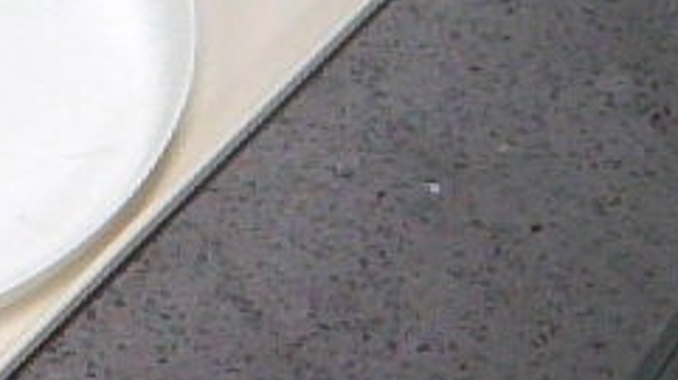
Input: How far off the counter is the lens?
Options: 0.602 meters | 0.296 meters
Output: 0.296 meters
